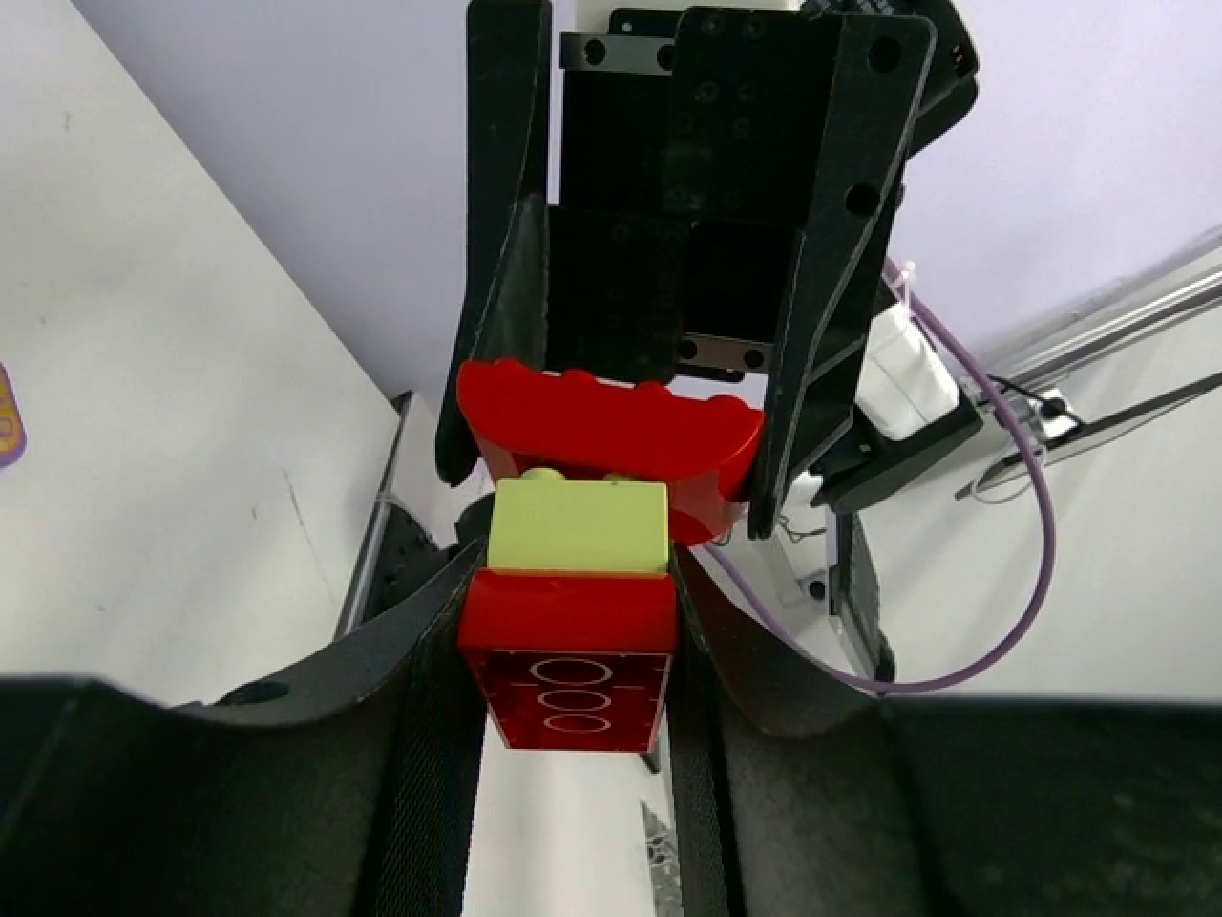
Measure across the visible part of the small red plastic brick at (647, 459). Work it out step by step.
Real size ≈ 5.5 cm
Edge pixels: (472, 428), (747, 477)
Apparent size = sqrt((747 - 472)^2 + (477 - 428)^2) = 279 px
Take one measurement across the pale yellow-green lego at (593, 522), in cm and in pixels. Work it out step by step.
Real size ≈ 3.1 cm
Edge pixels: (492, 518), (666, 525)
Apparent size = sqrt((666 - 492)^2 + (525 - 518)^2) = 174 px
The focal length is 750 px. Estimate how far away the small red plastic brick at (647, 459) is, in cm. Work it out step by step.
Distance from the camera = focal length * real size / apparent size = 750 * 5.5 / 279 = 14.8 cm
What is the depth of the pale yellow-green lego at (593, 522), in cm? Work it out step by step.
Distance from the camera = focal length * real size / apparent size = 750 * 3.1 / 174 = 13.4 cm
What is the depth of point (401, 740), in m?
0.078
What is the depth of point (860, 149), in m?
0.170
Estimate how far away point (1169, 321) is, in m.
0.797
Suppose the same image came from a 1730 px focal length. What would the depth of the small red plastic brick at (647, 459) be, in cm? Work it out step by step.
Distance from the camera = focal length * real size / apparent size = 1730 * 5.5 / 279 = 34.1 cm
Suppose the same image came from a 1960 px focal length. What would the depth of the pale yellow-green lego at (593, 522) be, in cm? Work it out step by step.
Distance from the camera = focal length * real size / apparent size = 1960 * 3.1 / 174 = 34.9 cm
